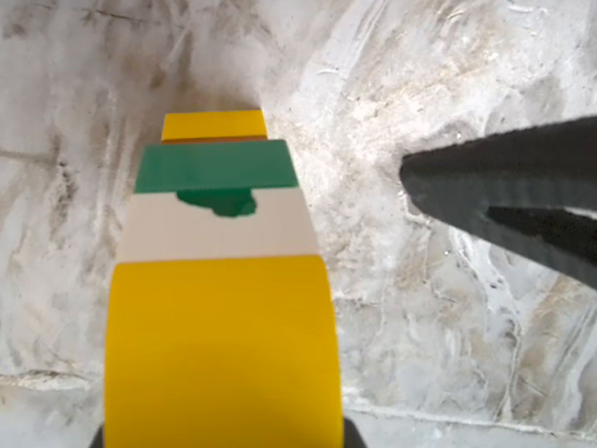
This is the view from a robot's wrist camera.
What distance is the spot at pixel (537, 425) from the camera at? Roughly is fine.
It's roughly 27 centimeters from the lens.

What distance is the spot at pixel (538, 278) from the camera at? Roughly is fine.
It's roughly 23 centimeters from the lens.

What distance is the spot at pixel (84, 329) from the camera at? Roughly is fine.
It's roughly 21 centimeters from the lens.

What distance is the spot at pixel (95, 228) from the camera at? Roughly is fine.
It's roughly 19 centimeters from the lens.

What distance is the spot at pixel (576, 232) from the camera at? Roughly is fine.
It's roughly 11 centimeters from the lens.

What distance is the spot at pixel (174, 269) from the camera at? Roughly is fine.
It's roughly 8 centimeters from the lens.

